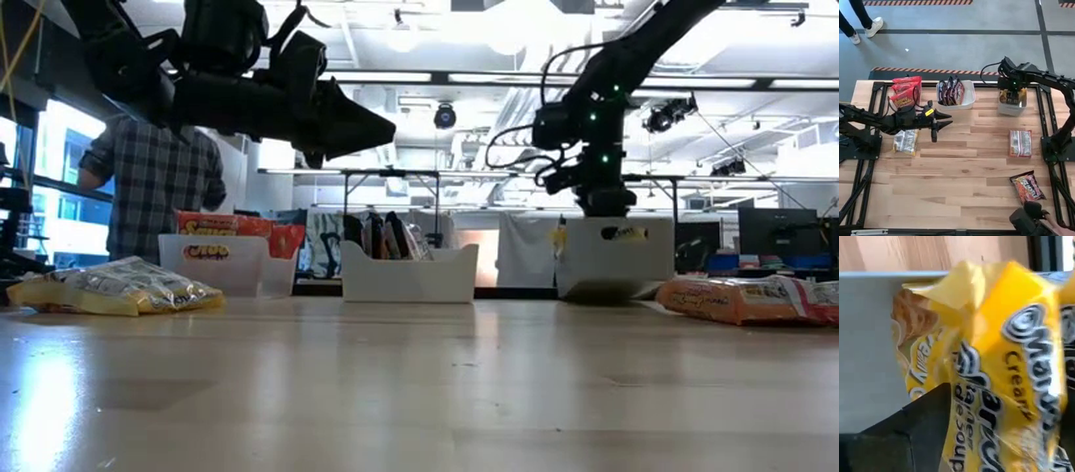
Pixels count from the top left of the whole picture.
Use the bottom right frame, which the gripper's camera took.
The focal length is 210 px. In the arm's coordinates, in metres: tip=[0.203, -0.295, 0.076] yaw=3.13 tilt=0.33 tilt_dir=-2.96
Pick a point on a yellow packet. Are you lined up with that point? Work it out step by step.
Yellow packet: at (1019, 348)
Going straight down, the gripper lands at: (1004, 390)
Gap right in the image ~ -0.007 m, ignoring height (the point only appears right of the landing spot because of the viewpoint)
Gap up in the image ~ 0.029 m
Image right, in the arm's axes = (cos(yaw), sin(yaw)) = (cos(3.13), sin(3.13)) = (-1.000, 0.012)
Image up, in the arm's axes = (-sin(yaw), cos(yaw)) = (-0.012, -1.000)
Move = gap right * image right + gap up * image up = -0.007 * (-1.000, 0.012) + 0.029 * (-0.012, -1.000) = (0.007, -0.029) m
Target = tip + move = (0.203, -0.295) + (0.007, -0.029) = (0.210, -0.324) m
Distance to move = sqrt(0.007**2 + (-0.029)**2) = 0.030 m
Lined up (within 0.02 m)? 0.030 >= 0.02, so no
